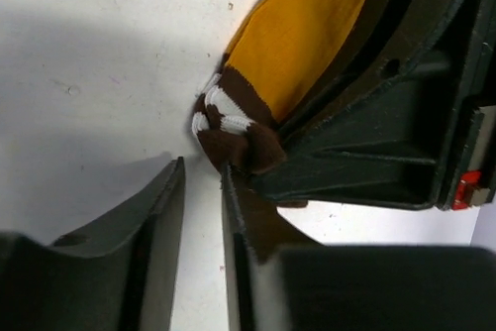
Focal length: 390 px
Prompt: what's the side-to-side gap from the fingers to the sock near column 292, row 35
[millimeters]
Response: Around 41 millimeters right.

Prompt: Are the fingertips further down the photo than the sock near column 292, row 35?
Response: Yes.

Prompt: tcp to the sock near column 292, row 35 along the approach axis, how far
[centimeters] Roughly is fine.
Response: Looks like 7 centimeters.

